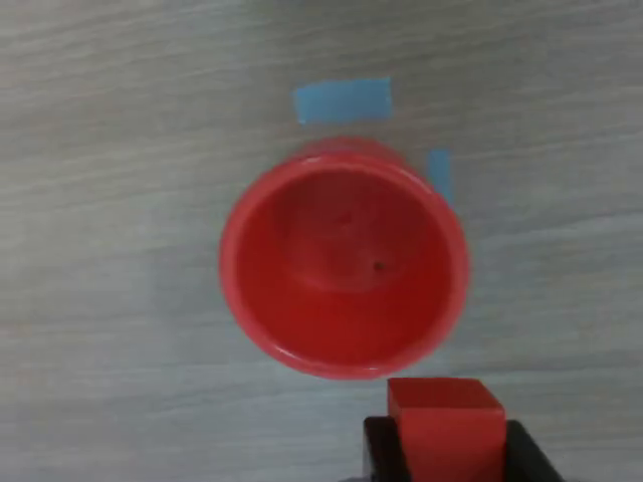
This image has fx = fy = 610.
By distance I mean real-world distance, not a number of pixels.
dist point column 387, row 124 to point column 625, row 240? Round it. 0.13 meters.
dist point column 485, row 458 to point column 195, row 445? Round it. 0.25 meters.
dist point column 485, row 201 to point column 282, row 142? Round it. 0.10 meters.
